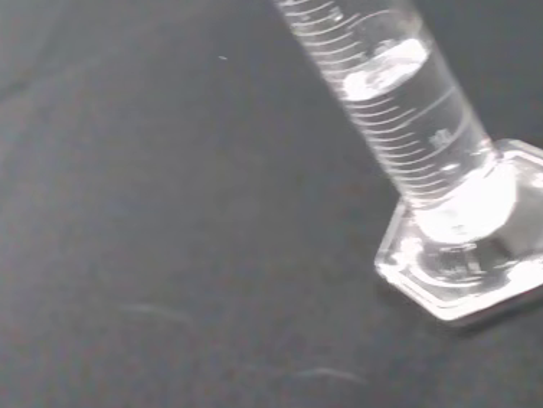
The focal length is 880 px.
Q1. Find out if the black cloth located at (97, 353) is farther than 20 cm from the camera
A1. yep

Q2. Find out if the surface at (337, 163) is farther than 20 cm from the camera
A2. yep

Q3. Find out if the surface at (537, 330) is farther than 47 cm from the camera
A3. nope

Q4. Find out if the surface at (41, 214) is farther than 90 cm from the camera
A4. nope

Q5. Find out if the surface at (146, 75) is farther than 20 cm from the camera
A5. yep

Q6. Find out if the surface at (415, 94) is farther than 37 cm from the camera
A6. nope

